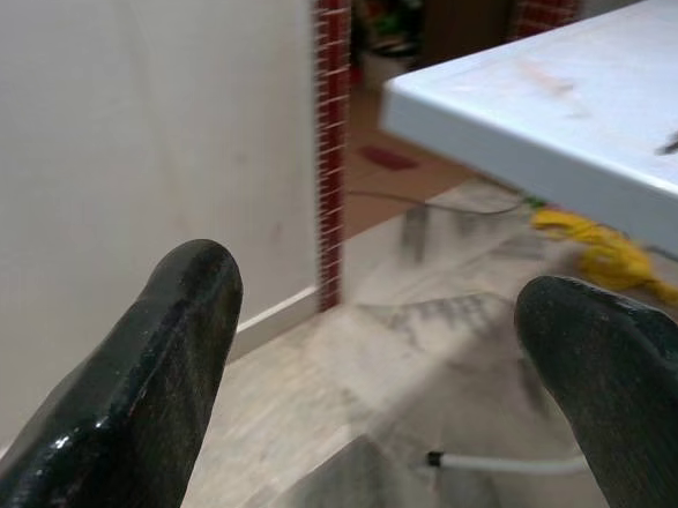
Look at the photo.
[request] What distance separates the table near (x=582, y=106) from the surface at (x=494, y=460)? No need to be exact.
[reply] 68 centimeters
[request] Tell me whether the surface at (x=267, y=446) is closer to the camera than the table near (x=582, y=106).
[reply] No
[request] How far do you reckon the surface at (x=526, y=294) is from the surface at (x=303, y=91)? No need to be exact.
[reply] 85 centimeters
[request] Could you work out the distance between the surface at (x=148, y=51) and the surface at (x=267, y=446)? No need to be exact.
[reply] 71 centimeters
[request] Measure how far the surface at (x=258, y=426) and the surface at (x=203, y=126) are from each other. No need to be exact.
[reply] 58 centimeters
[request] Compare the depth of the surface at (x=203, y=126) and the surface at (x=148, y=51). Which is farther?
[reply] The surface at (x=203, y=126)
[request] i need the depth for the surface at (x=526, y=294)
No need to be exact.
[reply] 10 centimeters
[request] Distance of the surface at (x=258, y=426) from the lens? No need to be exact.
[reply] 94 centimeters
